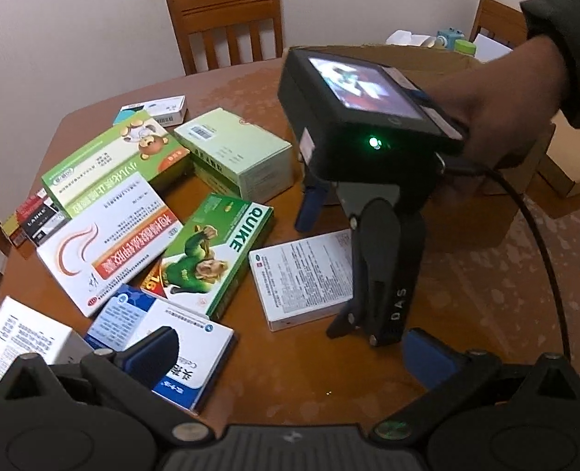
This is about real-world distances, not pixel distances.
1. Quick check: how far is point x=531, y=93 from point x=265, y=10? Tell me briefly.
About 1.093 m apart.
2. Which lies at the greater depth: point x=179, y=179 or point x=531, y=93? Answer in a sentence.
Point x=179, y=179 is the farther one.
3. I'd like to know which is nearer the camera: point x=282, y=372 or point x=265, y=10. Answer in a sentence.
Point x=282, y=372 is nearer.
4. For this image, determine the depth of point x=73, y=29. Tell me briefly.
0.837 m.
